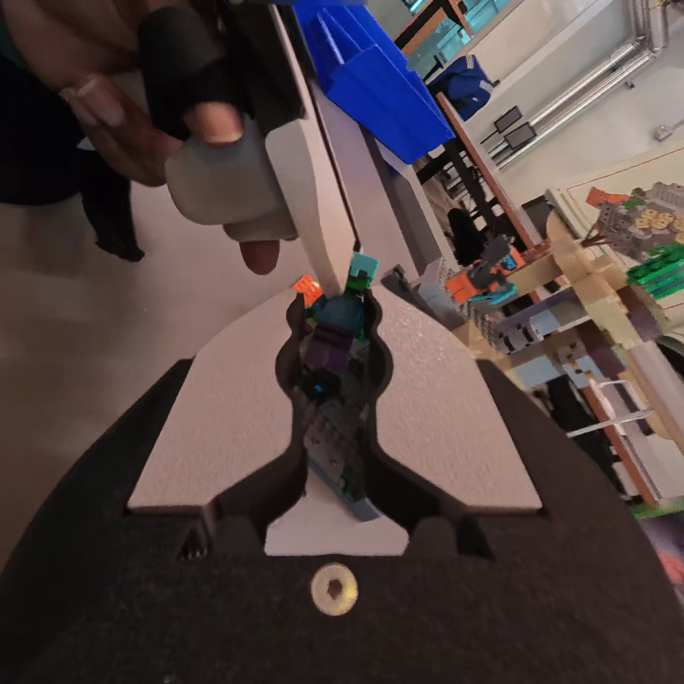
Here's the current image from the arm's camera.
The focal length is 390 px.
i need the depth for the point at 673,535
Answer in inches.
about 15.8in
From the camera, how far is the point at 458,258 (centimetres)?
about 241.6cm
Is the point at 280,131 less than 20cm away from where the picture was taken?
yes
